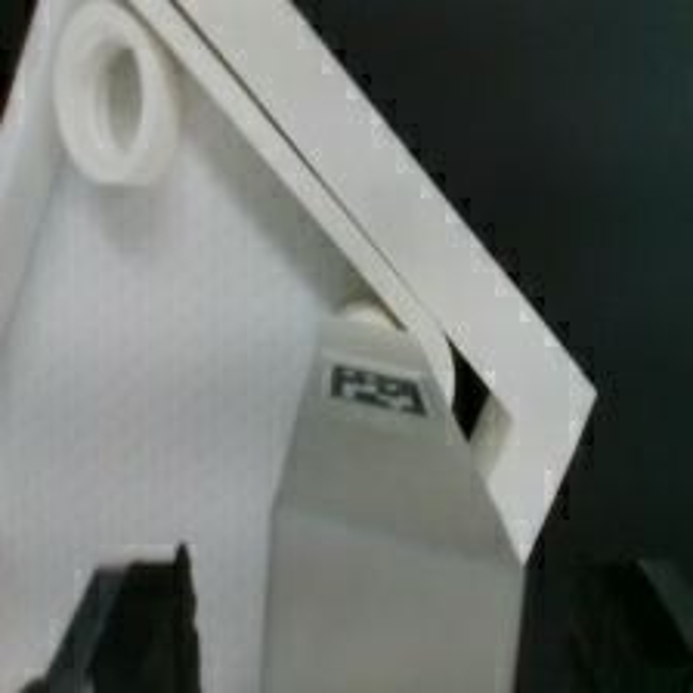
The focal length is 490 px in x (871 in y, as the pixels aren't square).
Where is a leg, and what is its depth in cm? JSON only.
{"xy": [372, 542], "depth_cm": 5.9}
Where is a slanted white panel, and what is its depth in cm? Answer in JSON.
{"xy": [125, 341], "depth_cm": 19.1}
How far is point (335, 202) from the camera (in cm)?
16.0
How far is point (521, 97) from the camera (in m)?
0.183
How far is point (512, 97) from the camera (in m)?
0.183
